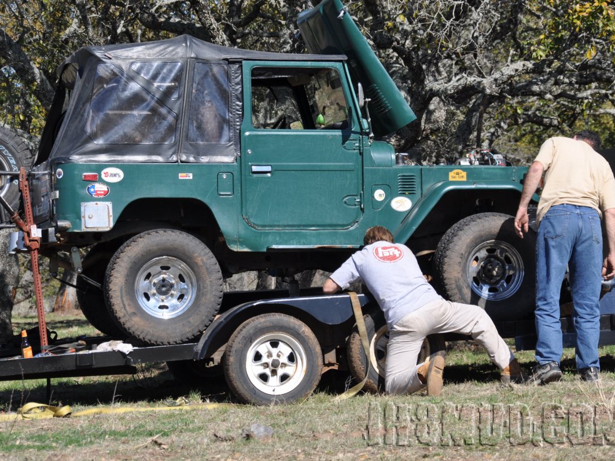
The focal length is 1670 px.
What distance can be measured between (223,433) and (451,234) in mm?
4213

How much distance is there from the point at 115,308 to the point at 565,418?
3.79 m

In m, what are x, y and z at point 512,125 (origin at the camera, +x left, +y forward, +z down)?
(-3.63, 29.52, -1.85)

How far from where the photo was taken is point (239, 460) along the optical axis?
30.6ft

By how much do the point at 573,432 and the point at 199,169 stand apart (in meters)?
4.54

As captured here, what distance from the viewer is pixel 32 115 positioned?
88.7 ft

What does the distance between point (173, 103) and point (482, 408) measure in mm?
3852

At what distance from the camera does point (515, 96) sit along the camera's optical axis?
23.1 meters

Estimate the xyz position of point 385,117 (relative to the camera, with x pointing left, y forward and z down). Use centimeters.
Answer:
(-70, 1505, -102)

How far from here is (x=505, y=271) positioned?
14.5 metres

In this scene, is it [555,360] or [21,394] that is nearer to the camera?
[555,360]

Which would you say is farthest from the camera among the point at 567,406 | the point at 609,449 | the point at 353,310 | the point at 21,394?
the point at 21,394

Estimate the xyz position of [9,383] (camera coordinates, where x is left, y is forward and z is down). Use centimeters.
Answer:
(334, 1870, 172)

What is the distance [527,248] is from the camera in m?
14.5

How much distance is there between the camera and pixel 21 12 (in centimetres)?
2463

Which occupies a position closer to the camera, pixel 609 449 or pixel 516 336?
pixel 609 449

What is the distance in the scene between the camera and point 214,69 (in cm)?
1381

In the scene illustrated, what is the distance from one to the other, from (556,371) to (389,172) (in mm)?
2286

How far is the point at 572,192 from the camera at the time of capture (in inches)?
548

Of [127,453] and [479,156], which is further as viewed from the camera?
[479,156]

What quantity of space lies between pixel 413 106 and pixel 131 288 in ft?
30.6

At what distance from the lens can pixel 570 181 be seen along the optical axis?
13989 millimetres

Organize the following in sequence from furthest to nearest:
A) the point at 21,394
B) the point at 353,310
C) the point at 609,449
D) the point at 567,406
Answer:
the point at 21,394
the point at 353,310
the point at 567,406
the point at 609,449
